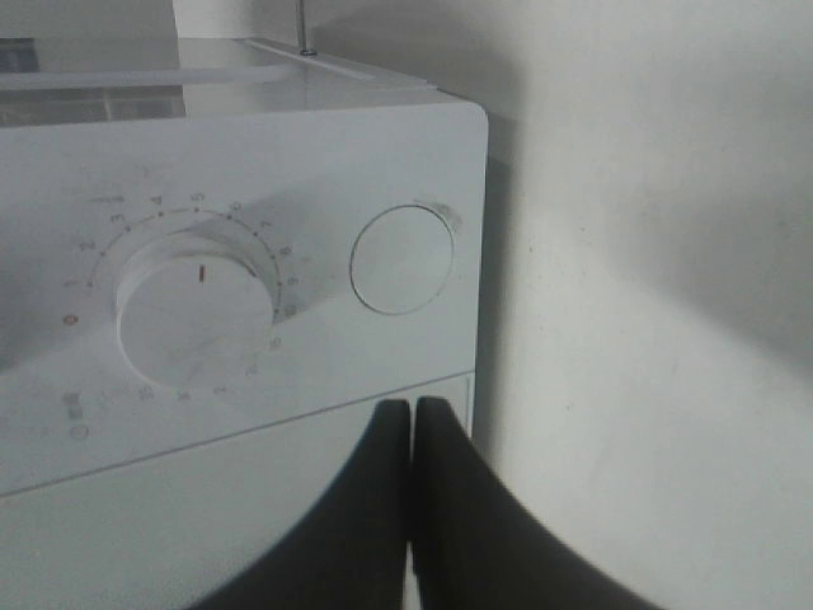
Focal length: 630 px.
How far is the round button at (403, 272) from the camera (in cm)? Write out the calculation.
Actual size ≈ 3.5 cm
Edge pixels: (403, 206), (403, 313)
Size in pixels = 313 - 206 = 107 px
Depth = focal length · actual size / size in pixels = 630 · 3.5 / 107 = 20.6 cm
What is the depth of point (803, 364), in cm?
13.1
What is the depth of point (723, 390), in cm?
15.0
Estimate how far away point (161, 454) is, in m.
0.18
